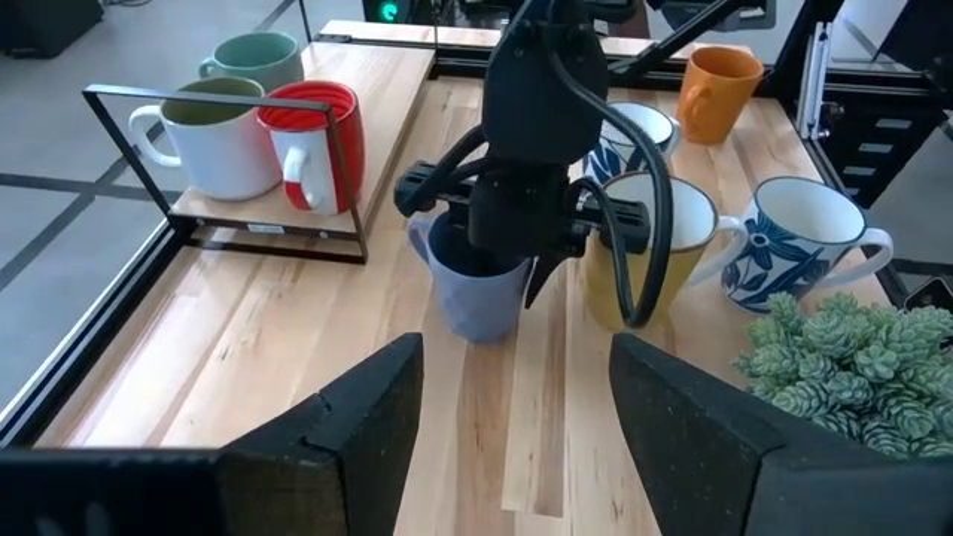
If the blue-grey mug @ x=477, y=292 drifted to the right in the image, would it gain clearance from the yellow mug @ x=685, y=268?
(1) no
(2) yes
1

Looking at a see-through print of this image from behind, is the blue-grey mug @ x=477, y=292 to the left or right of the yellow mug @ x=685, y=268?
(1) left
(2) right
2

